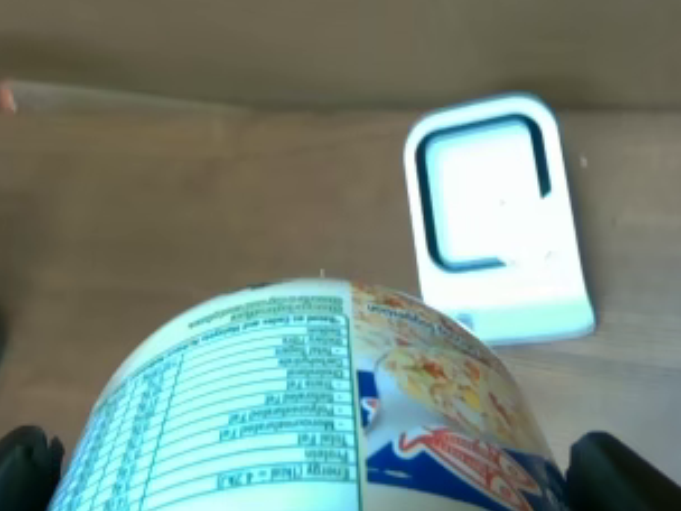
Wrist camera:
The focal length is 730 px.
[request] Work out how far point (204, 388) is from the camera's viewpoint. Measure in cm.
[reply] 8.1 cm.
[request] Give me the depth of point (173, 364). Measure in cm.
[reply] 8.8 cm.
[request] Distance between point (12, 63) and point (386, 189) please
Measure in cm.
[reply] 50.3 cm.
